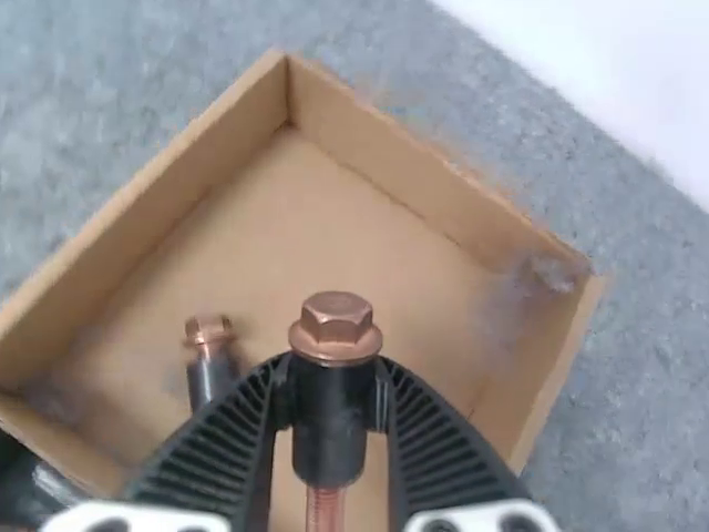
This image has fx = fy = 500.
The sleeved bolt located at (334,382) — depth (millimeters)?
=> 109 mm
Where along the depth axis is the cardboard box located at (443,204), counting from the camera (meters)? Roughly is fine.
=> 0.21 m
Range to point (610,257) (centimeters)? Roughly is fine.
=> 25 cm
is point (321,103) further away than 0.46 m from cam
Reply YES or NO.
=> NO
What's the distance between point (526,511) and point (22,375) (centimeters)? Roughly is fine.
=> 16 cm
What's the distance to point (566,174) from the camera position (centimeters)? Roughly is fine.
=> 26 cm
